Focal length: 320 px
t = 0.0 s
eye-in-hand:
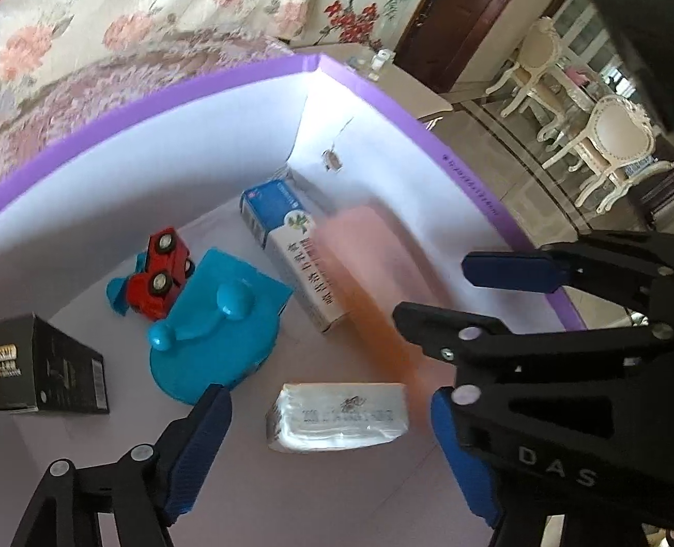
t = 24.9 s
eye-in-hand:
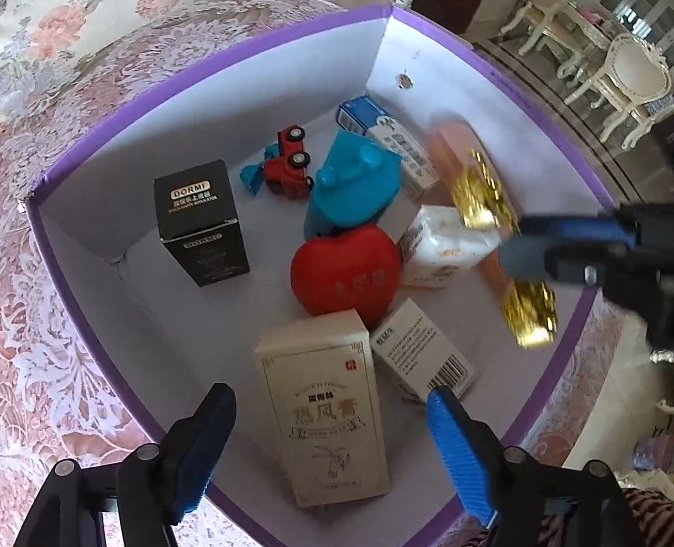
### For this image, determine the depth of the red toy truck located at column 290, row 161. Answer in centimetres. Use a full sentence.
The red toy truck located at column 290, row 161 lies at roughly 21.2 cm from the camera.

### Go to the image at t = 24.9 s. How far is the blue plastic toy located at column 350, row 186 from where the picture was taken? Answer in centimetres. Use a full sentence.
The camera depth at the blue plastic toy located at column 350, row 186 is 19.0 cm.

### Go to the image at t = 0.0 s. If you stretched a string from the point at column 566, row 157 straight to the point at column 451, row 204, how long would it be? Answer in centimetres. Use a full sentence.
From the point at column 566, row 157 to the point at column 451, row 204 it is 338.8 cm.

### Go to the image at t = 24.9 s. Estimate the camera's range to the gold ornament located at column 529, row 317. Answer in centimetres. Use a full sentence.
Along the camera's viewing axis, the gold ornament located at column 529, row 317 is 10.1 cm out.

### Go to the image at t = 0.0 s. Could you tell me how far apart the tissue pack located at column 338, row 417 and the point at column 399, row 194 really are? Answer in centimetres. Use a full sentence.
The point at column 399, row 194 lies at a distance from the tissue pack located at column 338, row 417 of about 13.4 cm.

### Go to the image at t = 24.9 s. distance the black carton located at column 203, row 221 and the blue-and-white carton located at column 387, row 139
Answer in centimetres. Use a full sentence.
The Euclidean distance from the black carton located at column 203, row 221 to the blue-and-white carton located at column 387, row 139 measures 17.7 cm.

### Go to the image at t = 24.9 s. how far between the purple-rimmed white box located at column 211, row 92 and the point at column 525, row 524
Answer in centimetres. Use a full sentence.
The segment joining the purple-rimmed white box located at column 211, row 92 and the point at column 525, row 524 has a length of 23.3 cm.

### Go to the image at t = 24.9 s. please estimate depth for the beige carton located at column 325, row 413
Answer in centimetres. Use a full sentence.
In camera coordinates, the beige carton located at column 325, row 413 has a depth of 13.5 cm.

